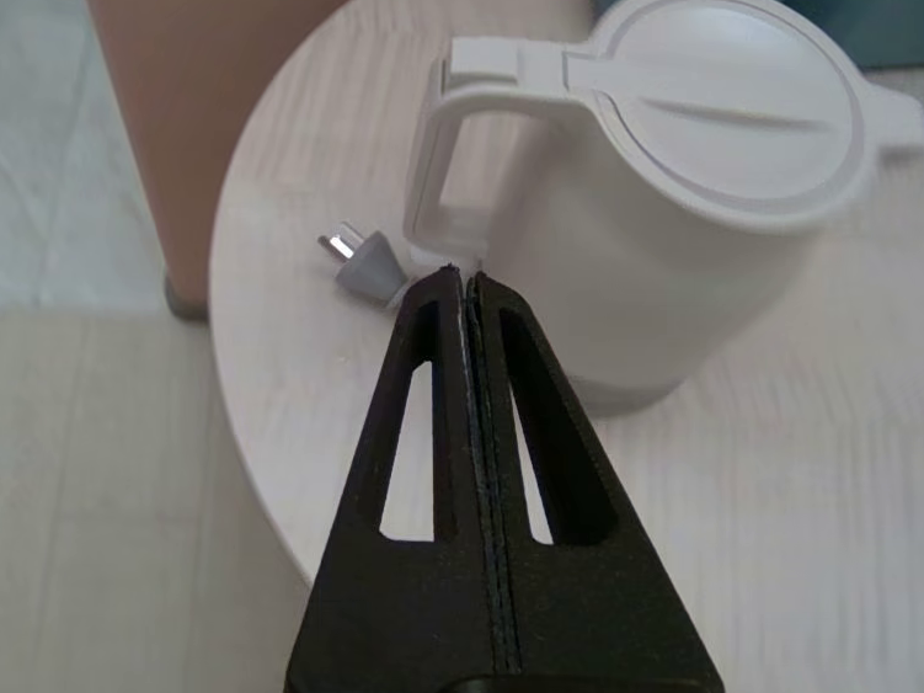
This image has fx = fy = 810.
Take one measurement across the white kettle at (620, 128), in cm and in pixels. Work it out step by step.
Real span ≈ 14.6 cm
Edges: (532, 41), (783, 290)
Apparent span = √((783 - 532)² + (290 - 41)²) = 354 px
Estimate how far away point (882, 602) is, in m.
0.422
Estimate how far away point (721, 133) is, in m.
0.302
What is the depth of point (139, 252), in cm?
128.7
